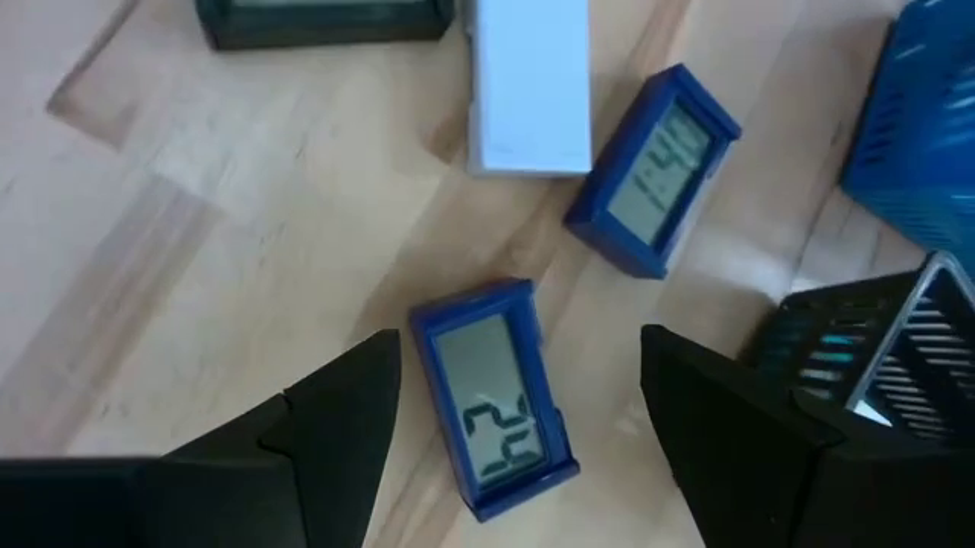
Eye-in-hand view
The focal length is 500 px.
Turning the photo upside down by spinning it 180 degrees, on which side would the blue bin at (908,174) appear, left or right? Answer: left
Turning the photo upside down by spinning it 180 degrees, on which side would the blue bin at (908,174) appear, right or left? Answer: left
